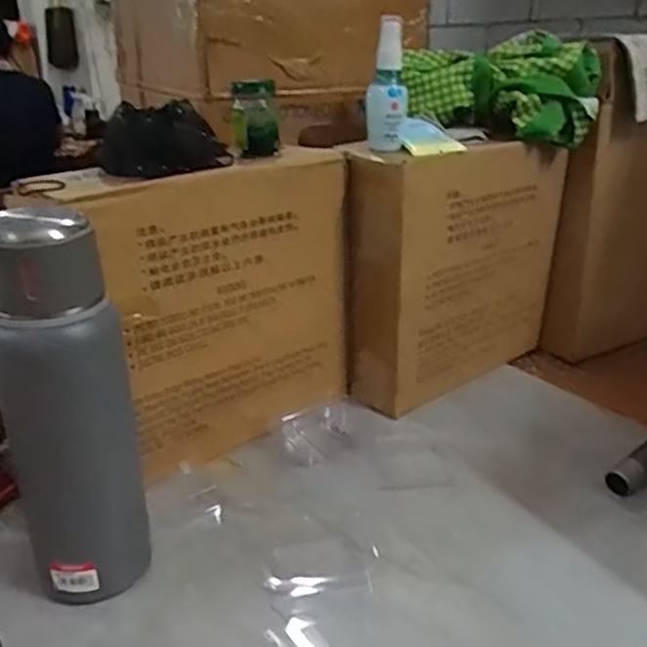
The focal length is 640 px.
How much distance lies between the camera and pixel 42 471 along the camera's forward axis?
0.477 metres

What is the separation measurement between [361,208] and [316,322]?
0.124 meters

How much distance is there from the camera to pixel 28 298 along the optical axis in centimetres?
37.9

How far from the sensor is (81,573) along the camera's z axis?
452 millimetres

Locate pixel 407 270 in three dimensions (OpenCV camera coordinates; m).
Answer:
(0.082, -0.052, 0.629)

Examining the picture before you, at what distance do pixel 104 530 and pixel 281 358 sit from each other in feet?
0.756

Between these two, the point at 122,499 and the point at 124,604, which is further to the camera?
the point at 122,499

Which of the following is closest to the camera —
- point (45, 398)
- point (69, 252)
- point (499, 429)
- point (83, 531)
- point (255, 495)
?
point (69, 252)

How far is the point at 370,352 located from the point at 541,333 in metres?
0.281

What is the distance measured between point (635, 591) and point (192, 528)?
35.0cm

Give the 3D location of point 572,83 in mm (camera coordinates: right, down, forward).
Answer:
(265, -256, 687)

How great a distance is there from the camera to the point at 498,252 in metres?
0.731

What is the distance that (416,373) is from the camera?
2.287 feet

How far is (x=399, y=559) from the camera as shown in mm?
506

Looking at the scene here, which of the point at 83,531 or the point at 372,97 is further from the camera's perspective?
the point at 372,97

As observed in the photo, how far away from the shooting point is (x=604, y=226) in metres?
0.770

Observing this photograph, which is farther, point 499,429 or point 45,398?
point 499,429

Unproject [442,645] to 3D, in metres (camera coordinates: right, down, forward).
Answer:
(0.079, 0.214, 0.429)

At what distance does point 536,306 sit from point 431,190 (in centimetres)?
27.3

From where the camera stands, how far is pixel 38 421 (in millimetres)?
442

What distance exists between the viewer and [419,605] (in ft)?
1.514

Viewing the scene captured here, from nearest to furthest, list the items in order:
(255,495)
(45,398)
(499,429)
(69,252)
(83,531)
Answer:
(69,252) < (45,398) < (83,531) < (255,495) < (499,429)

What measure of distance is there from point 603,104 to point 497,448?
1.325 feet
